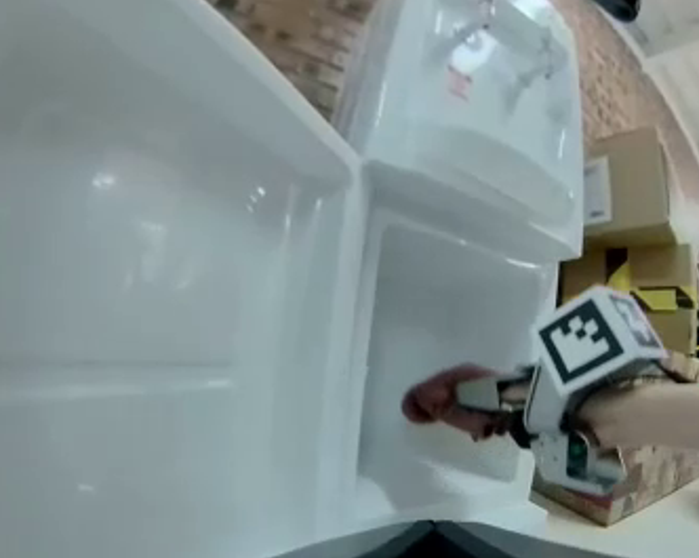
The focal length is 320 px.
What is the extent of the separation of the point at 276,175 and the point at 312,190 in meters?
0.03

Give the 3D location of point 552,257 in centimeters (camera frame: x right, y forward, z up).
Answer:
(25.3, 35.6, 3.9)

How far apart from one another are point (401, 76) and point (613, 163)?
0.53 m

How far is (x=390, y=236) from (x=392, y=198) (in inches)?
1.93

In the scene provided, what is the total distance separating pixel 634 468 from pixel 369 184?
57.4cm

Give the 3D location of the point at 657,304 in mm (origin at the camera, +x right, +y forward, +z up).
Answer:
(614, 454, -14)

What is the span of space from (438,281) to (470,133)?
9.44 inches

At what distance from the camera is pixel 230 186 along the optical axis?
0.22 meters

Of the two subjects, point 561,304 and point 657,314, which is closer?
point 657,314

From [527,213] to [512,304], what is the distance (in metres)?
0.15

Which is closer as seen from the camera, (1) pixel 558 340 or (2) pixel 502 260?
(1) pixel 558 340

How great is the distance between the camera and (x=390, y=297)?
1.545 feet

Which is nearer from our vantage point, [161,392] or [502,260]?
[161,392]

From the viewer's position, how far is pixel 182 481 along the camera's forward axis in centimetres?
17.4

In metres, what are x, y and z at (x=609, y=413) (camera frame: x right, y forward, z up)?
(0.191, 0.168, -0.094)

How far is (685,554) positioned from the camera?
6.50 inches

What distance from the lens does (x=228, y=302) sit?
0.21m

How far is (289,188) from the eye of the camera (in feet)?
0.79

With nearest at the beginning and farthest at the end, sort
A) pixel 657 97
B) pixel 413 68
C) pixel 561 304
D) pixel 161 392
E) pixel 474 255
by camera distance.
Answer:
1. pixel 161 392
2. pixel 413 68
3. pixel 474 255
4. pixel 561 304
5. pixel 657 97

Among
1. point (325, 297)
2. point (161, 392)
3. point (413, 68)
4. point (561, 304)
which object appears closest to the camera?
point (161, 392)

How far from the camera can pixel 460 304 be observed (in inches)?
19.48

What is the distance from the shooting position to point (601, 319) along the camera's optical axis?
174 millimetres

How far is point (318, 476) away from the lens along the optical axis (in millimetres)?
218
